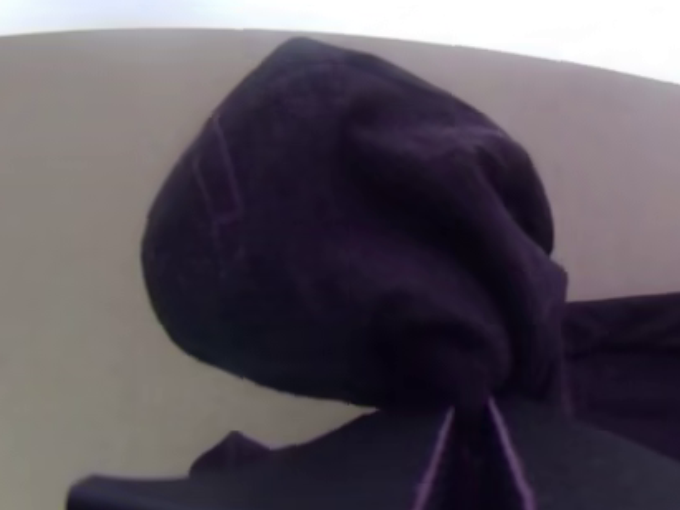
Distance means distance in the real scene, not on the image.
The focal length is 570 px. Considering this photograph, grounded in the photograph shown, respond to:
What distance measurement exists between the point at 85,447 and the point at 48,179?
14.7 cm

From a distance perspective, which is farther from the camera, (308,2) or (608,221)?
(308,2)

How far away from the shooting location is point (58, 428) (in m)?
0.273

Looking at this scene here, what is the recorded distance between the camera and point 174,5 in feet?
1.992

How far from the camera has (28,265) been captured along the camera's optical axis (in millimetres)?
287

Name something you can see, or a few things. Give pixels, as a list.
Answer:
- t-shirt (349, 224)

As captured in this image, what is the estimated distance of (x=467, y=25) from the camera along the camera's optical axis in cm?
68.4

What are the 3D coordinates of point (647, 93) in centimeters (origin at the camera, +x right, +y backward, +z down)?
(25.1, -41.2, -13.8)

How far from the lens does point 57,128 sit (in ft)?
0.997

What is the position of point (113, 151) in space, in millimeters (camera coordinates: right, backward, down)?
(-133, -309, -58)

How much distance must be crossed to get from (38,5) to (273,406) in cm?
55.4

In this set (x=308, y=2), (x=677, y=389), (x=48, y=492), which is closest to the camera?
(x=48, y=492)

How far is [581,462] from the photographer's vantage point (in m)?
0.057

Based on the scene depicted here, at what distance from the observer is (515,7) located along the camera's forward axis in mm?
644

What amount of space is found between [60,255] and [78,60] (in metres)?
0.119

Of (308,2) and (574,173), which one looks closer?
(574,173)

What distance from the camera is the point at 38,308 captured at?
28.3 cm

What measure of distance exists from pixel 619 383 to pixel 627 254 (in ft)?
0.319
